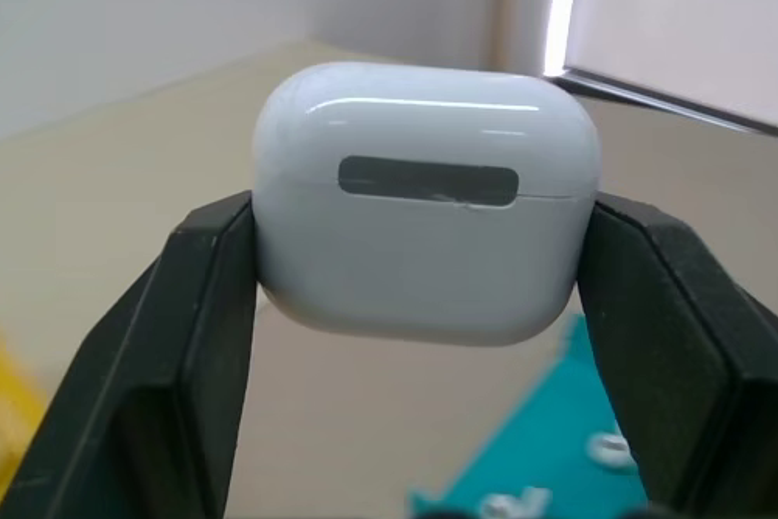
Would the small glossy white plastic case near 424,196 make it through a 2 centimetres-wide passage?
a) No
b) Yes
a
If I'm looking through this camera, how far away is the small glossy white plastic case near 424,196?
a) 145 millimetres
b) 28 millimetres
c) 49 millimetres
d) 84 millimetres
d
